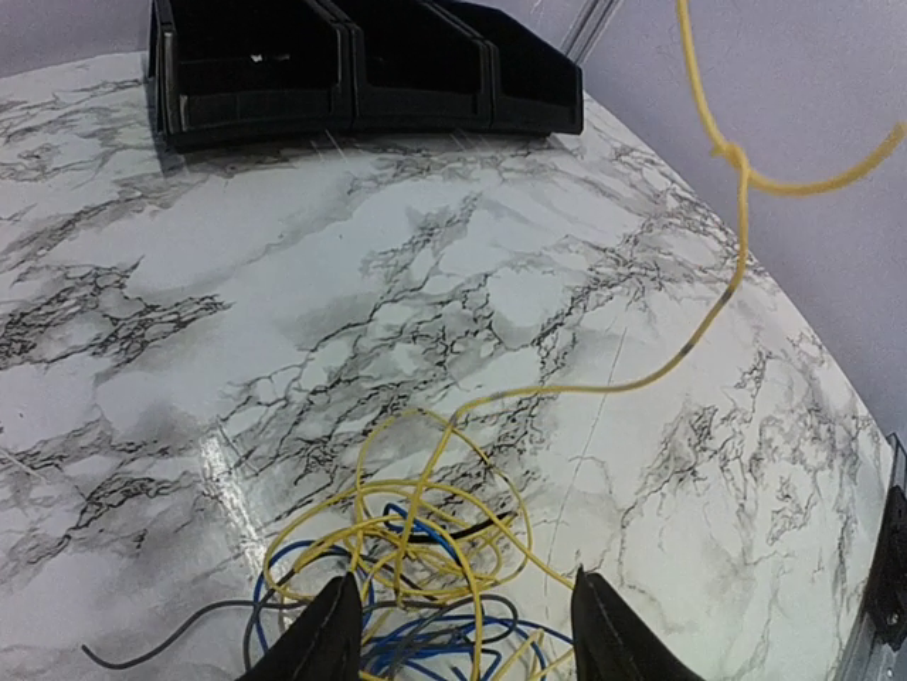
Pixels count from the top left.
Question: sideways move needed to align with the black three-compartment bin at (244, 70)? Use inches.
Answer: 7.3 in to the left, approximately.

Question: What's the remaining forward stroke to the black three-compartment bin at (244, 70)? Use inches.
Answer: 13.1 in ahead.

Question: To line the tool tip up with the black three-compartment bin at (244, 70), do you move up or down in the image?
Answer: Looks like up.

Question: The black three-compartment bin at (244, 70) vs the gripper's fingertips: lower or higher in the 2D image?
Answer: The black three-compartment bin at (244, 70) is higher in the 2D image.

